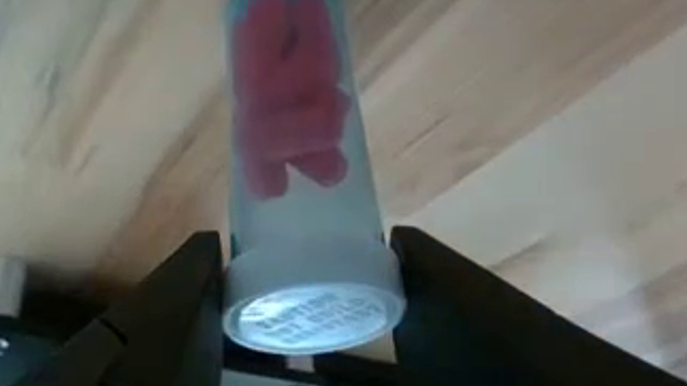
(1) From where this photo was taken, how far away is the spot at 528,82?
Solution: 15.6 cm
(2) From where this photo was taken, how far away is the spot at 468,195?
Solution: 19.1 cm
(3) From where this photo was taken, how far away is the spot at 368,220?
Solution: 10.1 cm
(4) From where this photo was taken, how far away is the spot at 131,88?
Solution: 14.3 cm
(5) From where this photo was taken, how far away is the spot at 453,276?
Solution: 9.0 cm
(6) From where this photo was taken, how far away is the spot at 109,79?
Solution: 14.0 cm
